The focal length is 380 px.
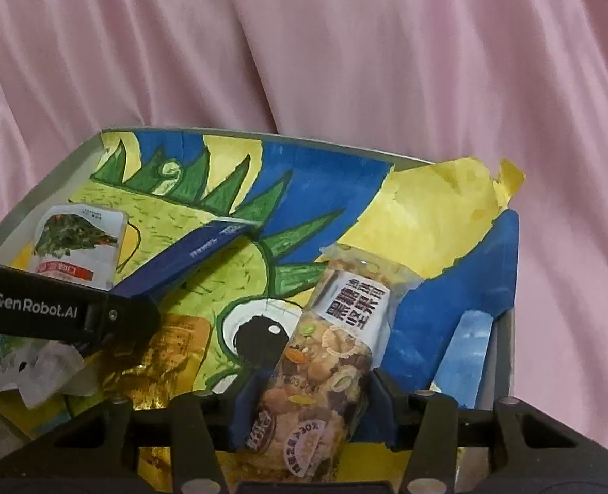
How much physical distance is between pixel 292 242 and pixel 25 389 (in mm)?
182

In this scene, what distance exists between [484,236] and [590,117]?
118 millimetres

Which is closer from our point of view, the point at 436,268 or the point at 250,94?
the point at 436,268

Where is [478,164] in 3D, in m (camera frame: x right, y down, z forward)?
(0.112, -0.055, 0.230)

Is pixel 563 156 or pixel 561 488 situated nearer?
pixel 561 488

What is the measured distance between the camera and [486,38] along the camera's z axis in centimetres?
21.1

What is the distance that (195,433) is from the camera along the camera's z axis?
0.230 ft

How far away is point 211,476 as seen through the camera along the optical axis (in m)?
0.056

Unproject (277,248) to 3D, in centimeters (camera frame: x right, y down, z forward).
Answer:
(-1.7, 0.1, 24.3)

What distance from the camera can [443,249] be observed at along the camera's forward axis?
22.4cm

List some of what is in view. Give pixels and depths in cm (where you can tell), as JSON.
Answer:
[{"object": "gold foil packet", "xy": [171, 347], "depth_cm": 18.8}, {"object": "crumpled white wrapper", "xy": [37, 368], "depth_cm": 16.1}, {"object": "blue packet", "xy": [187, 259], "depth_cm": 21.6}, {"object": "light blue strip", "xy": [465, 352], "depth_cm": 16.2}, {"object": "clear nut bar packet", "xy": [326, 357]}]

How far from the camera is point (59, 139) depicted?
0.325m

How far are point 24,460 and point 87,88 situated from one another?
351mm

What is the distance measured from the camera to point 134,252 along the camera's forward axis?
9.76 inches

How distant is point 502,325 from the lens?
6.27 inches

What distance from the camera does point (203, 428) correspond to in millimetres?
72

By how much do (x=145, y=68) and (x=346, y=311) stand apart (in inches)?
11.38

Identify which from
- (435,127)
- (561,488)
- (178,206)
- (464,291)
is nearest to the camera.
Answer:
(561,488)
